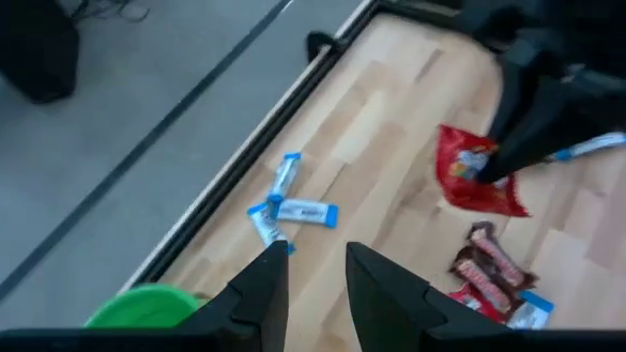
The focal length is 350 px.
If the centre marker had to be moved to sit on the green bucket at column 156, row 305, should the marker go left or right?
Left

Would the NumPy slice img[:, img.shape[1] // 2:] include the red candy packet at column 466, row 149?
Yes

